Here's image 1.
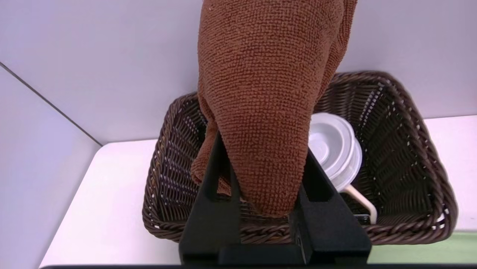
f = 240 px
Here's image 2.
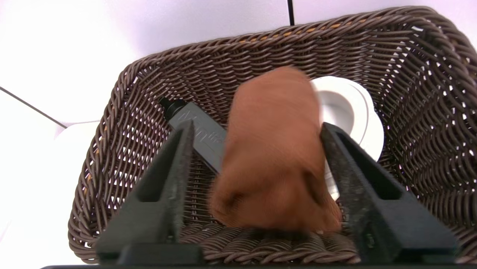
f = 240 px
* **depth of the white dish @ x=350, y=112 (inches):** 8.5
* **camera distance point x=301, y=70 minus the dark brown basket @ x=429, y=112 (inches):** 2.1
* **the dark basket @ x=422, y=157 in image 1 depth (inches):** 8.8
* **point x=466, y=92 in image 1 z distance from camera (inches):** 12.2
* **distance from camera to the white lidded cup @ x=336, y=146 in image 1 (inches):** 12.2
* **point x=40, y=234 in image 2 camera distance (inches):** 12.1
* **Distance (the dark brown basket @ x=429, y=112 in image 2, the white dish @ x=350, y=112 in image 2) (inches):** 2.2
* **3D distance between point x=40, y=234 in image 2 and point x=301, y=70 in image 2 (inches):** 14.9
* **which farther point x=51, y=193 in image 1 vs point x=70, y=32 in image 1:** point x=51, y=193 in image 1
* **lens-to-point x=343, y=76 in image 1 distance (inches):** 11.7
